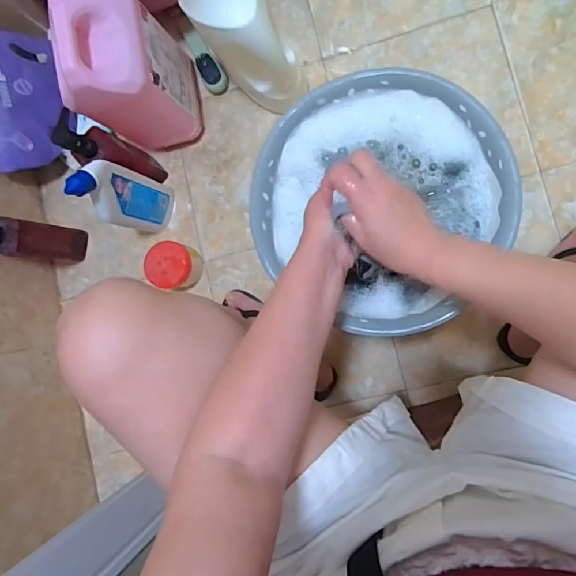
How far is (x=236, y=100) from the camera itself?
0.711 m

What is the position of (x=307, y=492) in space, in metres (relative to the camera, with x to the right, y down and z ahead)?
(0.018, 0.168, 0.371)

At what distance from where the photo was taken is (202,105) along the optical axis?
71.6 centimetres

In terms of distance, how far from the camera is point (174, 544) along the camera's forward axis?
24.5cm

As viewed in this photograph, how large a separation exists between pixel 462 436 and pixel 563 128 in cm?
48.9

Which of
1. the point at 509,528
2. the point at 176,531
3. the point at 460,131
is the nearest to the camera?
the point at 176,531

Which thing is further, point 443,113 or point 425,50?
point 425,50

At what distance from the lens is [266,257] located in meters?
0.504

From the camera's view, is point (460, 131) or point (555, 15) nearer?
point (460, 131)

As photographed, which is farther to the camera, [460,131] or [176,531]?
[460,131]

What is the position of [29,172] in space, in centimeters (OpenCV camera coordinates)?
(-40.2, -18.3, 71.6)

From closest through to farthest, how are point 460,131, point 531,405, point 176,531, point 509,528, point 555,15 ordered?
point 176,531 → point 509,528 → point 531,405 → point 460,131 → point 555,15

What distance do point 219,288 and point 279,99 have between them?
30.6cm

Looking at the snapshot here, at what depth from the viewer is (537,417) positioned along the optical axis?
36.2 cm

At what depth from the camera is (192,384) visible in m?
0.345

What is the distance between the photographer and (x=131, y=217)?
654 mm

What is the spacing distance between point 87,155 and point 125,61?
132 millimetres

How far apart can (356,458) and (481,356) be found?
0.351 metres

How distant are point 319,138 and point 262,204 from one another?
103 millimetres

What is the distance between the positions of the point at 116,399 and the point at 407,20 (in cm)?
67.4

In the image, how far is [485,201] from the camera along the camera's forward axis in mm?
461

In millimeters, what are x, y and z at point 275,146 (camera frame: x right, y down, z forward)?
(-12, -165, 501)

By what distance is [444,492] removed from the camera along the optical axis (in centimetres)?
35.1
